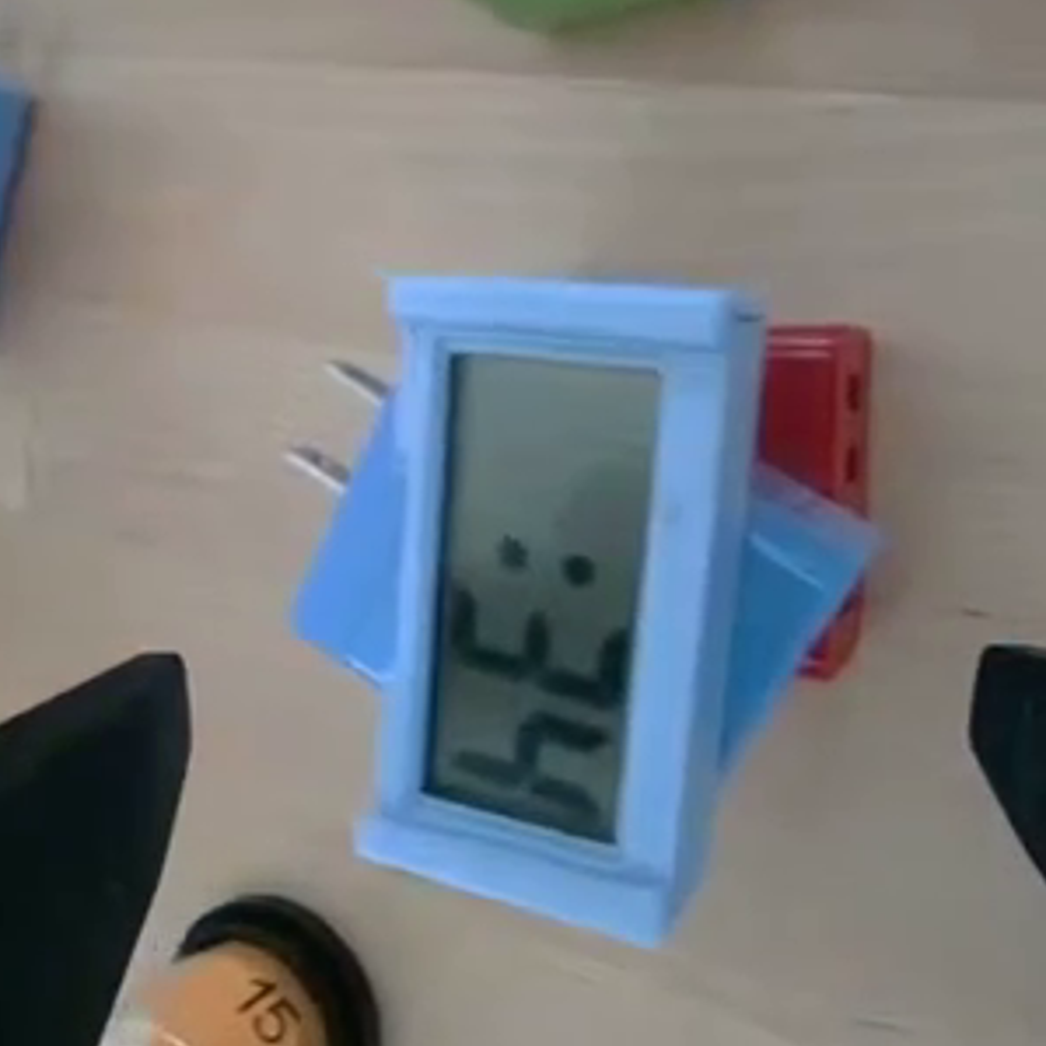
Prompt: What's the camera depth reading for the orange sand timer? In inches, please.
Response: 7.8 inches from the camera.

Prompt: depth from camera for the display
In inches, please.
Response: About 4.4 inches.

Prompt: Give an estimate of the overall length of the display. In inches, please.
Response: 1.8 inches or so.

Prompt: Compute the norm of the vector from the orange sand timer seen at column 250, row 1005 to the display seen at column 547, row 599. In inches, please.
Response: About 4.9 inches.

